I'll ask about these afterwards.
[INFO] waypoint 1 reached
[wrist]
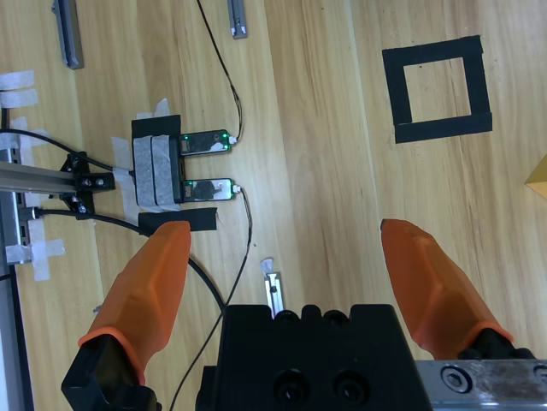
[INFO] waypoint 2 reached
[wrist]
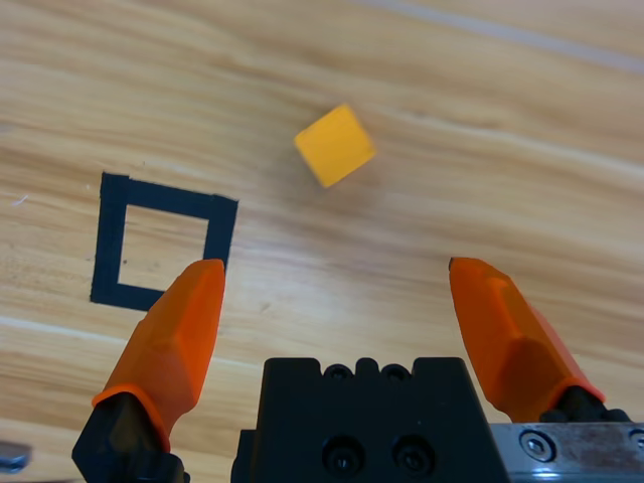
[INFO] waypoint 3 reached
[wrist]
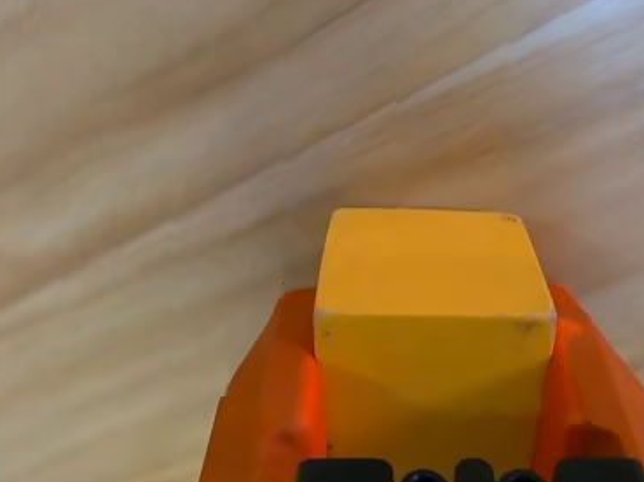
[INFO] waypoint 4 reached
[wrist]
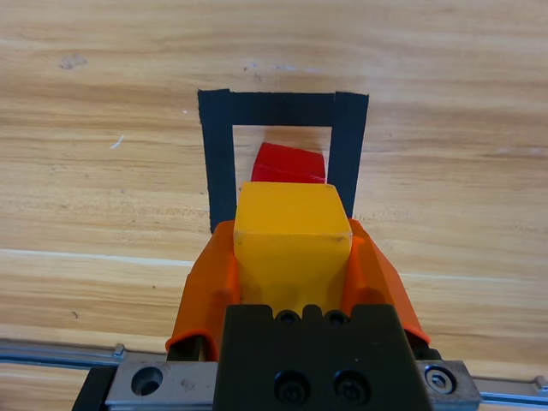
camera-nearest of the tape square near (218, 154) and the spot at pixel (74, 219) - The tape square near (218, 154)
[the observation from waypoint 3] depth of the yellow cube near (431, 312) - 0.110 metres
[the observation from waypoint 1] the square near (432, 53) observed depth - 0.354 metres
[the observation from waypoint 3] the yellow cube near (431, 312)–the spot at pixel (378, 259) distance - 0.017 metres
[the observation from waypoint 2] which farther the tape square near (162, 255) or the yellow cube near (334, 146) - The tape square
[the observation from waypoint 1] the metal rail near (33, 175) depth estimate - 0.294 metres
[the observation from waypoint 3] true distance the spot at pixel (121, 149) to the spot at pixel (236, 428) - 0.068 metres
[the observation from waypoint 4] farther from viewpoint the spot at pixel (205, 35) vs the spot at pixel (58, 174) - The spot at pixel (58, 174)
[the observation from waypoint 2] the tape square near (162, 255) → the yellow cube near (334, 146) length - 0.158 metres
